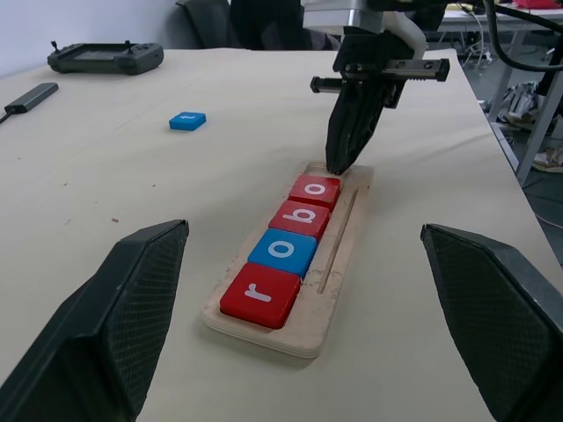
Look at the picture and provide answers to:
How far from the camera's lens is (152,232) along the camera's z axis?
83mm

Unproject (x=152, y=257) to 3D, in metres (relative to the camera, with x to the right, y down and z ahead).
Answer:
(-0.028, 0.009, 0.074)

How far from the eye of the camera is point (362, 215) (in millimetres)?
239

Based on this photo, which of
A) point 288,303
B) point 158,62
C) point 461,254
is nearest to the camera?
point 461,254

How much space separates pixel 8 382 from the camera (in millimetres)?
51

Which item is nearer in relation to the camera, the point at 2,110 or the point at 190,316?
the point at 190,316

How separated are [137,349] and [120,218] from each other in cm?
21.4

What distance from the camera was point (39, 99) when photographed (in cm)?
49.8

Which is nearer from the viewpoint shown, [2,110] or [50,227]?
[50,227]

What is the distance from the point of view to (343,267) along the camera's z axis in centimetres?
19.5

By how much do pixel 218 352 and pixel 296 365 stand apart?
0.125 feet

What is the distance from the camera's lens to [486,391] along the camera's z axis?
0.236ft

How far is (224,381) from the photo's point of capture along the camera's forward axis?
15.4cm

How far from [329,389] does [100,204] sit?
22.7cm

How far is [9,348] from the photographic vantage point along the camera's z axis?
17.4 cm

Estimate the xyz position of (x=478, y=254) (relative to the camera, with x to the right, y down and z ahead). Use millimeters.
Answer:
(43, 9, 76)

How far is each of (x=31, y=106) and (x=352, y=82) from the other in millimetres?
455

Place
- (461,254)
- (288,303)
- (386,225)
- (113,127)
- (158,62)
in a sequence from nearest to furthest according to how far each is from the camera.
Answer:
(461,254)
(288,303)
(386,225)
(113,127)
(158,62)

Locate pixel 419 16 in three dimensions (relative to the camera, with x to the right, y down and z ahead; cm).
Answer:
(9.7, -14.0, 24.2)

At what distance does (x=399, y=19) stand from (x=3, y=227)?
325 millimetres

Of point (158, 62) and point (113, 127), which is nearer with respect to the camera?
point (113, 127)

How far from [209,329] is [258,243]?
5.5 cm

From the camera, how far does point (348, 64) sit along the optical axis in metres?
0.25
